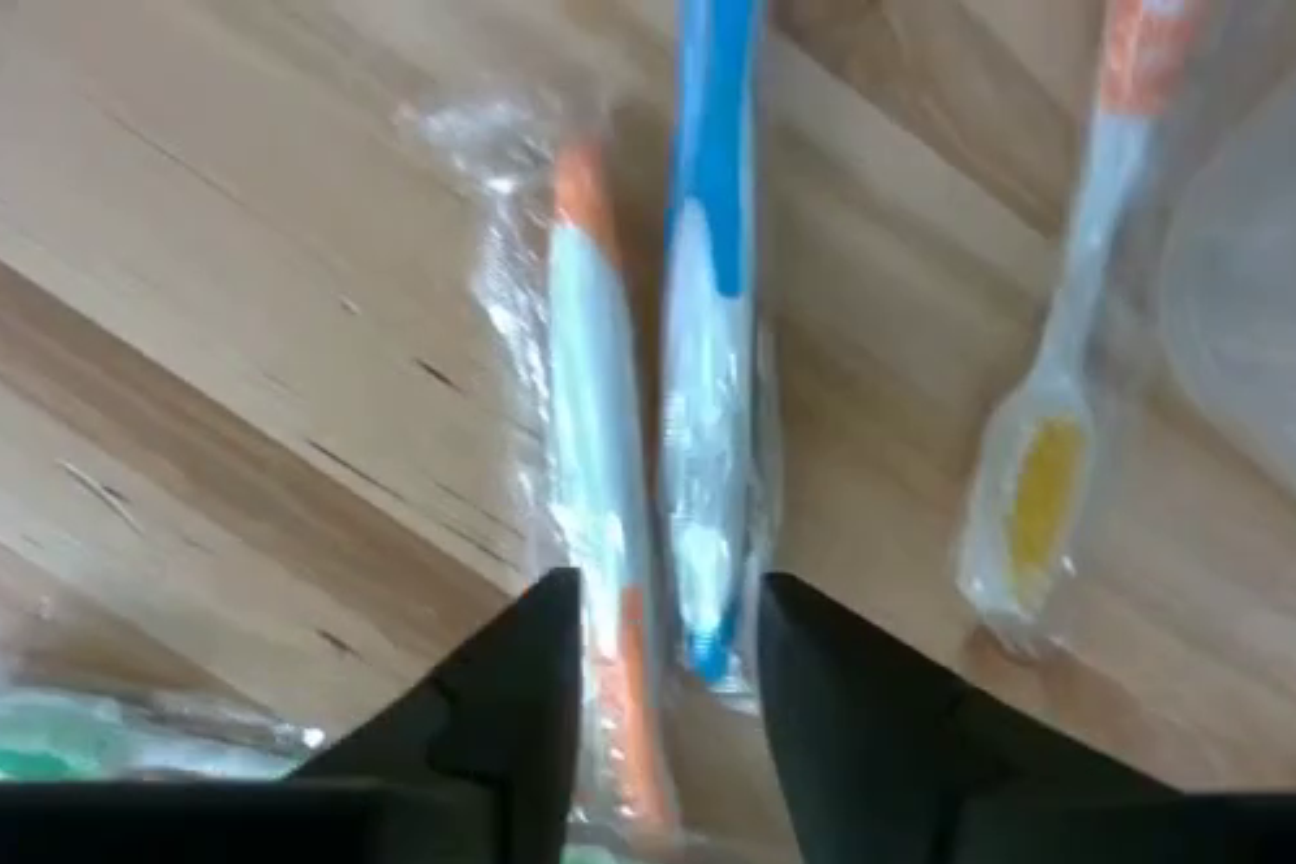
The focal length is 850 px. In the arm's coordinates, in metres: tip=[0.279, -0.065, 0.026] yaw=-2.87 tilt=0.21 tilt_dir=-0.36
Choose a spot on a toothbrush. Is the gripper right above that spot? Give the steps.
Toothbrush: pixel (709, 303)
Going straight down, the gripper lands at: (694, 582)
Error right in the picture ~ 0.002 m
Error up in the picture ~ 0.040 m
Picture right, in the arm's axes = (cos(yaw), sin(yaw)) = (cos(-2.87), sin(-2.87)) = (-0.963, -0.268)
Picture up, in the arm's axes = (-sin(yaw), cos(yaw)) = (0.268, -0.963)
Move = error right * picture right + error up * picture up = 0.002 * (-0.963, -0.268) + 0.040 * (0.268, -0.963) = (0.009, -0.039) m
Target = tip + move = (0.279, -0.065) + (0.009, -0.039) = (0.288, -0.104) m
Distance to move = sqrt(0.009**2 + (-0.039)**2) = 0.040 m
Lined up (within 0.02 m)? 0.040 >= 0.02, so no
